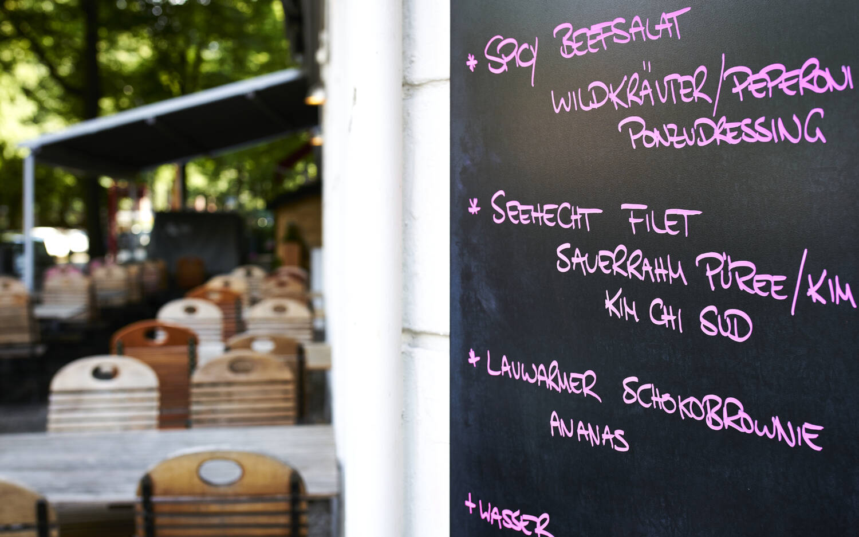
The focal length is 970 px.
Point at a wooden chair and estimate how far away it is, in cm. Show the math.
Position in the image: (103, 395)
Edges: (48, 402), (157, 390)
Apparent size = √((157 − 48)² + (402 − 390)²) = 110 px
Real size ≈ 43.0 cm
Distance from the camera = focal length × real size ÷ apparent size = 970 × 43.0 ÷ 110 = 379.2 cm
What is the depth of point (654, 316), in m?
1.915
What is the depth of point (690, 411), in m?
1.891
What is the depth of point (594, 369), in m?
1.966
